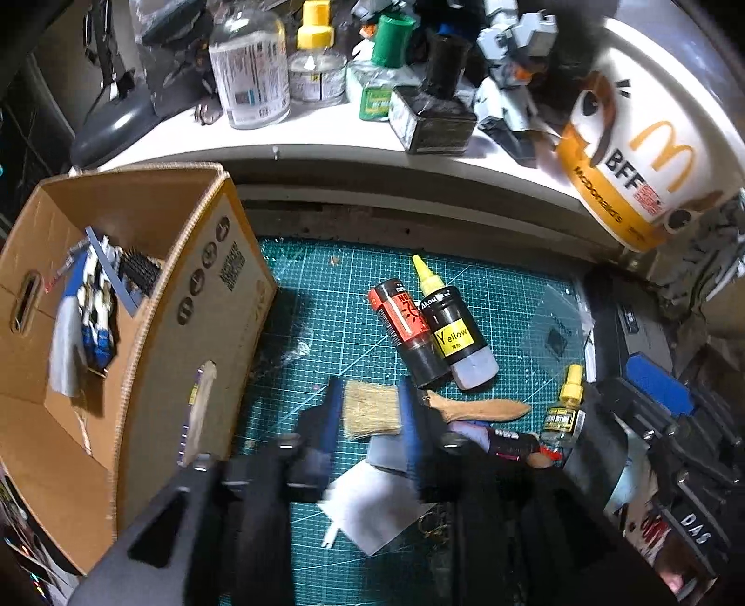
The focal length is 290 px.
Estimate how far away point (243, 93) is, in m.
0.131
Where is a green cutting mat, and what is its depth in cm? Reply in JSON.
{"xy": [503, 299], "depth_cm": 29.4}
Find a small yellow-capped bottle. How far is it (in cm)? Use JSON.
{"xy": [566, 406], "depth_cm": 22.4}
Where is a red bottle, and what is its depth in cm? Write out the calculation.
Pixel: (403, 327)
Endpoints: (393, 343), (427, 324)
Size in pixels = √((427 − 393)² + (343 − 324)²) = 39 px
Actual size ≈ 3.4 cm
Distance = focal length × actual size ÷ size in pixels = 290 × 3.4 ÷ 39 = 25.3 cm
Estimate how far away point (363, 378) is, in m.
0.254
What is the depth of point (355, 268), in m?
0.290
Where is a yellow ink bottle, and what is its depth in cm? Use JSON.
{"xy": [450, 333], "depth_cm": 23.7}
